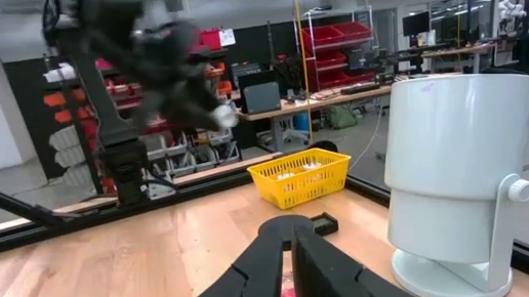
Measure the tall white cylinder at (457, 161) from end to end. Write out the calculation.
Real size ≈ 15.0 cm
Opposite edges: (449, 261), (464, 75)
Size in the image = sqrt((464 - 449)^2 + (261 - 75)^2) = 187 px
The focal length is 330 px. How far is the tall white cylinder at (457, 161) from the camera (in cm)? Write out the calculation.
Depth = focal length * real size / size in the image = 330 * 15.0 / 187 = 26.5 cm
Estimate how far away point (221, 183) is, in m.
0.70
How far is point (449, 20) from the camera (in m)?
4.38
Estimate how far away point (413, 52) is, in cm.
430.1
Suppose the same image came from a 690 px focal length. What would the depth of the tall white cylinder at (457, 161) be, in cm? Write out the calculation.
Depth = focal length * real size / size in the image = 690 * 15.0 / 187 = 55.3 cm
